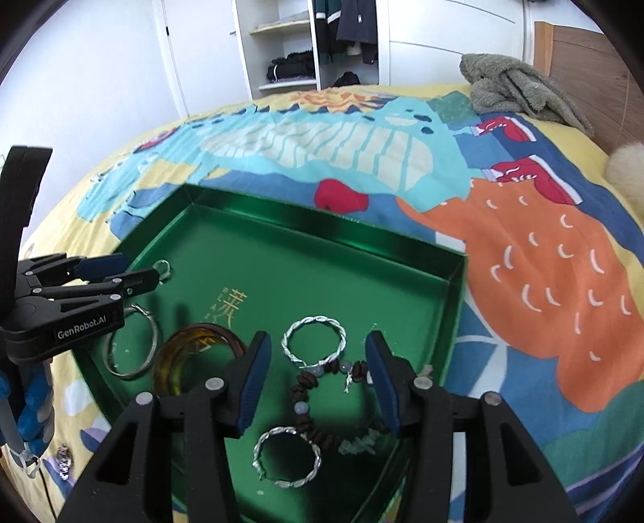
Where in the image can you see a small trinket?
(65, 467)

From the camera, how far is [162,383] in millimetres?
134

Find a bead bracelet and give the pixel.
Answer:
[310, 386]

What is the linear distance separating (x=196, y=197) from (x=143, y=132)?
2.134 meters

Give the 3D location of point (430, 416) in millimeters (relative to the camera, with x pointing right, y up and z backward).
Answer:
(34, -44, -60)

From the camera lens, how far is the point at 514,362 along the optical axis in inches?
4.25

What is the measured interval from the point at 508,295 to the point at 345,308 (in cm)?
12.1

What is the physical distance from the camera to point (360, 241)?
19.0cm

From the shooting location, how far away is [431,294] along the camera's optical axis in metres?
0.167

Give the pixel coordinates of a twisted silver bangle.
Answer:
[314, 342]

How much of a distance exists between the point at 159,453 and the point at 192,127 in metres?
0.749

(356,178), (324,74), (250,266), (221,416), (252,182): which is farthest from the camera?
(324,74)

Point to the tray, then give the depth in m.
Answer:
(322,219), 0.193 m

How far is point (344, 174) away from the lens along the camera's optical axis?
0.244 meters

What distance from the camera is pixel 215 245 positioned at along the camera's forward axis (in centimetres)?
22.1

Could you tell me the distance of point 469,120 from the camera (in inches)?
14.06

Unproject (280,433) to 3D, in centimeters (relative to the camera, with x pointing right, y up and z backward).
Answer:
(-2.2, -9.5, -12.1)

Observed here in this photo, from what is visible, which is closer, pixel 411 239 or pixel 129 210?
pixel 411 239

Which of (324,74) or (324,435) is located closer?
(324,435)

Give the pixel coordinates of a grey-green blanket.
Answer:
[519, 89]

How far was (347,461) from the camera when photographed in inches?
4.23

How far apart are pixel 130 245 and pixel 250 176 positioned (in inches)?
6.65
